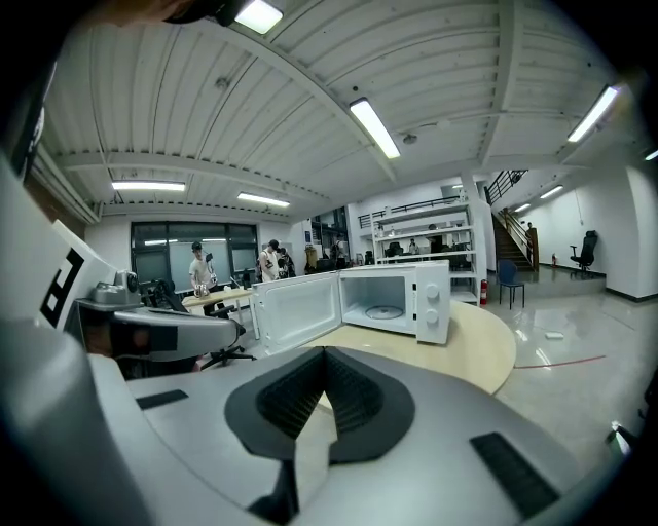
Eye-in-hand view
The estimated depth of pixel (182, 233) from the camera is 292.2 centimetres.
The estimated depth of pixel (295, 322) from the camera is 55.0 centimetres.
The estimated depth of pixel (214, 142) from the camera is 150.3 centimetres.
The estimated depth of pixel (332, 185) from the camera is 342.1 centimetres.
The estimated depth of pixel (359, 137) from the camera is 171.9 centimetres.
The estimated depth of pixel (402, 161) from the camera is 250.9 centimetres.
